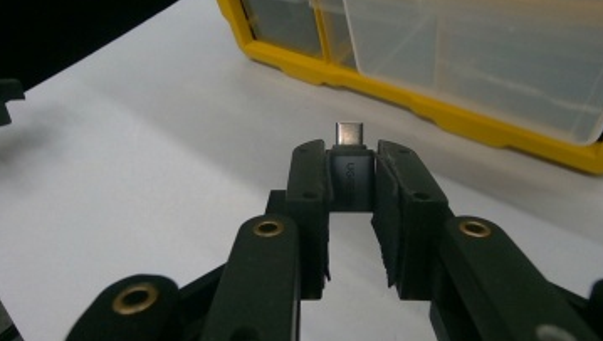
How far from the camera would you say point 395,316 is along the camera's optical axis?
8.76 inches

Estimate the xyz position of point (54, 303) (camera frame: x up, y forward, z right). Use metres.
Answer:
(-0.100, 0.286, -0.185)

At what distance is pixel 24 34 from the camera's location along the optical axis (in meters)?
0.693

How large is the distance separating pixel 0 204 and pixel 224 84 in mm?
254

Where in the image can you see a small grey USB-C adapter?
(350,133)

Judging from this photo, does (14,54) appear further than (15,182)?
Yes

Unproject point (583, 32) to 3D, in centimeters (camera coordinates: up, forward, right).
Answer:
(7.0, 17.4, 14.3)

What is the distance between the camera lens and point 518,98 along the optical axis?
8.94 inches

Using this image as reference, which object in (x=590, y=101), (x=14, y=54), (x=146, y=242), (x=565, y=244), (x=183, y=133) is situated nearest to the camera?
(x=590, y=101)

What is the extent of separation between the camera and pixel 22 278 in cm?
30.9

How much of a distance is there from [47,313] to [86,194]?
0.381 feet

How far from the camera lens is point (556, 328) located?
0.153ft

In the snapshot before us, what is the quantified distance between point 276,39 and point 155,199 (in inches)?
8.42

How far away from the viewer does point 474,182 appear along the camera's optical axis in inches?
10.63

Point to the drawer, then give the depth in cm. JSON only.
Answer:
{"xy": [503, 37], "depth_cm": 20.5}

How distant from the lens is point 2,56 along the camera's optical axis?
689mm

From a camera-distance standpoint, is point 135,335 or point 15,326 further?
point 15,326

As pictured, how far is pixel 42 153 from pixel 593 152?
521 mm

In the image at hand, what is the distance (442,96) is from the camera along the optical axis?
0.908 feet
